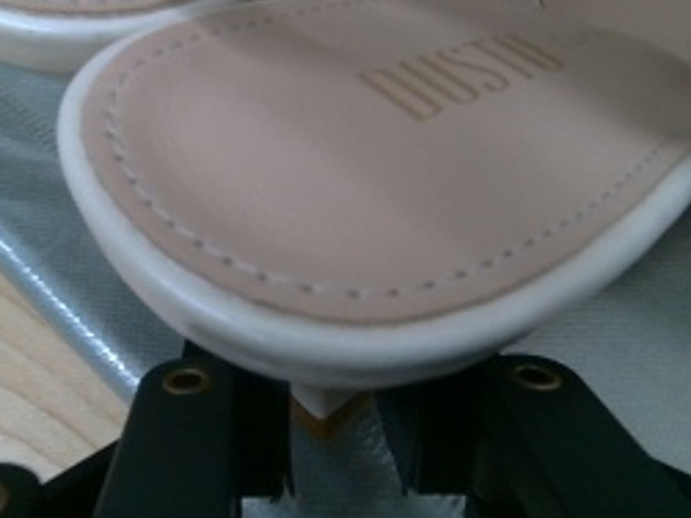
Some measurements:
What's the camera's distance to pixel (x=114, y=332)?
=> 11.9 centimeters
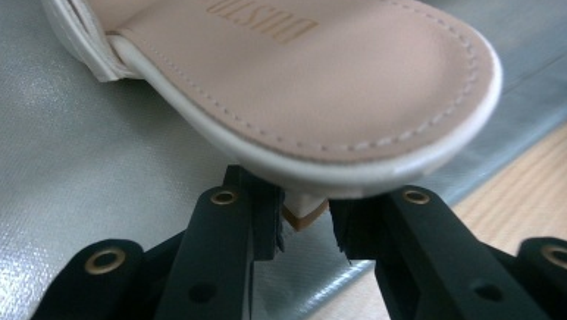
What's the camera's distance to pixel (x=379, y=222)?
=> 8.4 centimeters
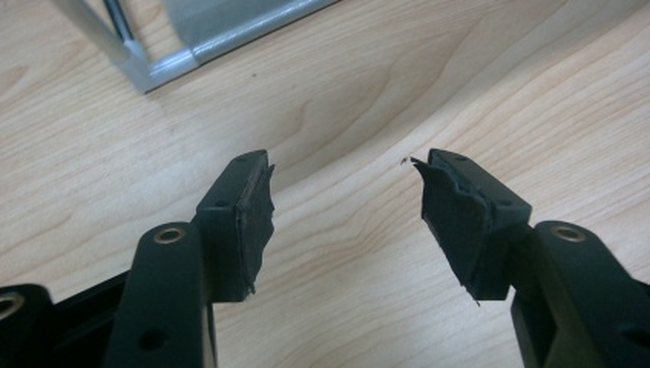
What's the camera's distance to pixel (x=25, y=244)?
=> 16.6 centimeters
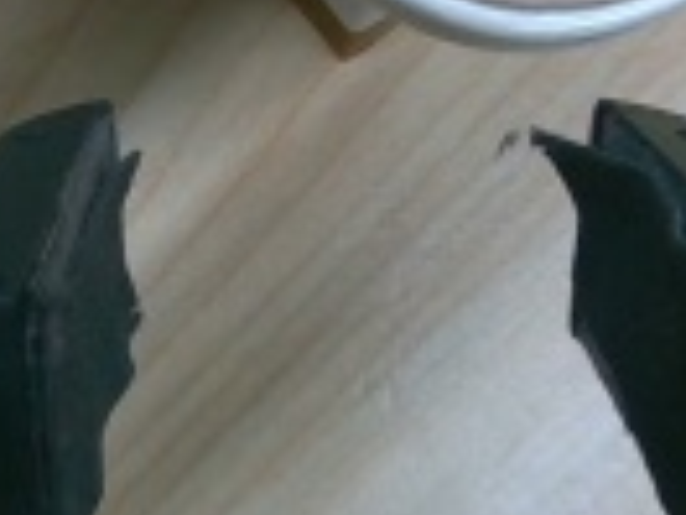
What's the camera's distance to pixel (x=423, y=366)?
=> 15.2 centimeters
